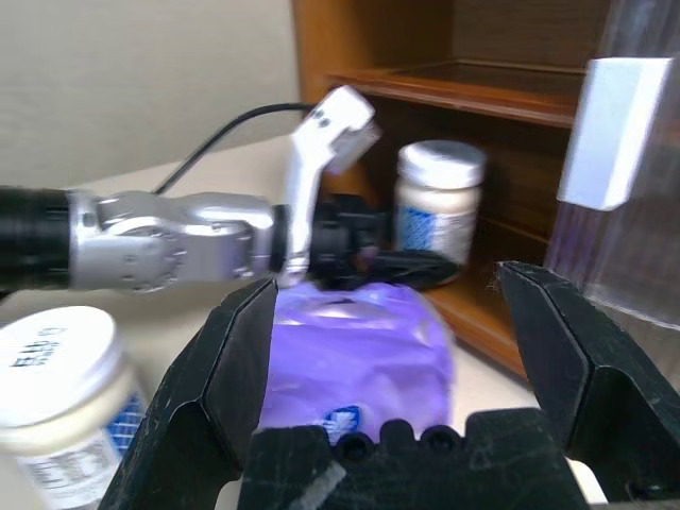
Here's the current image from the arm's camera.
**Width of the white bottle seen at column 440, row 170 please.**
Probably around 49 mm.

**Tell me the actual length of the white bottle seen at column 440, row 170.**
Around 68 mm long.

